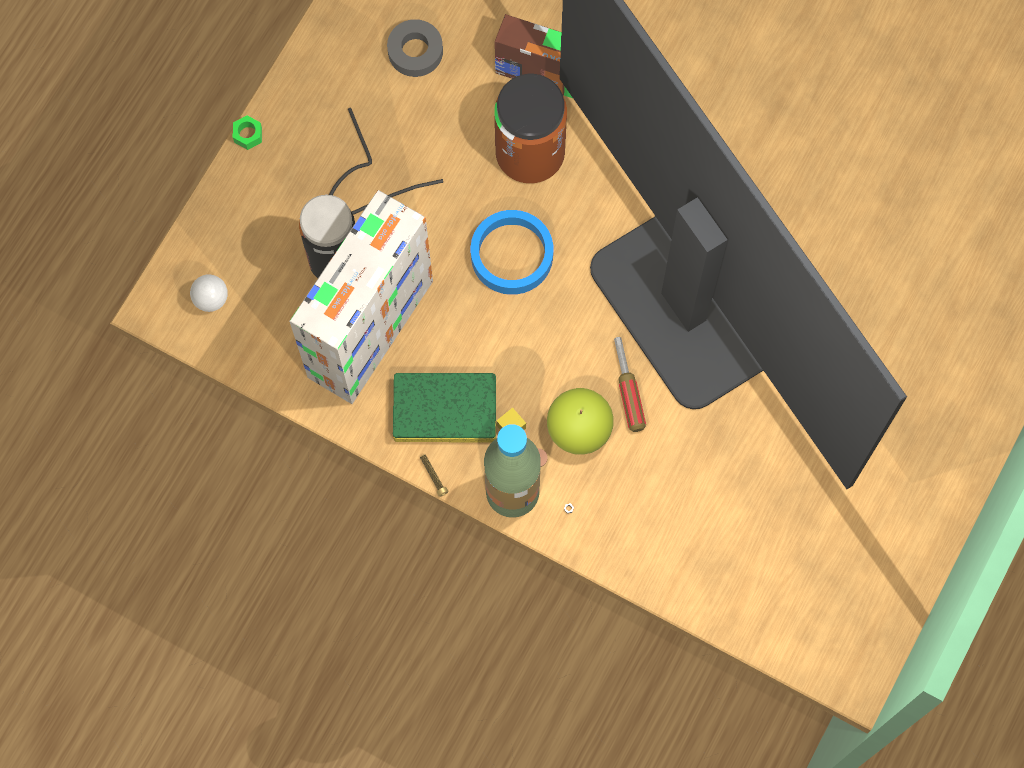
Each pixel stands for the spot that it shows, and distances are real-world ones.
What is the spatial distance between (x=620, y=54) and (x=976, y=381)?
59.4 cm

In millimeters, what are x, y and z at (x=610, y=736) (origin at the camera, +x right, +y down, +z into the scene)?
(139, 499, 3156)

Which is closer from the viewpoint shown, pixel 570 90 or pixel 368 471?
pixel 570 90

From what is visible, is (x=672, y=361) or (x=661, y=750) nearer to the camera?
(x=672, y=361)

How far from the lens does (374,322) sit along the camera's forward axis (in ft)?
7.885

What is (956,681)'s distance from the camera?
3.176 metres

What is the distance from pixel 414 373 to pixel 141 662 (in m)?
0.901

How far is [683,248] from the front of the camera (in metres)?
2.349

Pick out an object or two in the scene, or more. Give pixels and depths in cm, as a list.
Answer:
- nut (245, 124): 260.6 cm

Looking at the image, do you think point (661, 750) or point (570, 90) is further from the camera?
point (661, 750)

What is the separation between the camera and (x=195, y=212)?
8.482 ft

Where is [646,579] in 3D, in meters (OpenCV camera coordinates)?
(0.149, 0.216, 2.463)

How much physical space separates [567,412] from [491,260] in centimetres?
22.7

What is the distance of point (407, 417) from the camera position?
2490mm

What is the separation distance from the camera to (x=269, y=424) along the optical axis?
328.6 centimetres

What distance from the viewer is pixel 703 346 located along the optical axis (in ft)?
8.293

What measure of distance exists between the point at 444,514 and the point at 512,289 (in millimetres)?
775

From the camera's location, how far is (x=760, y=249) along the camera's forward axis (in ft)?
7.209
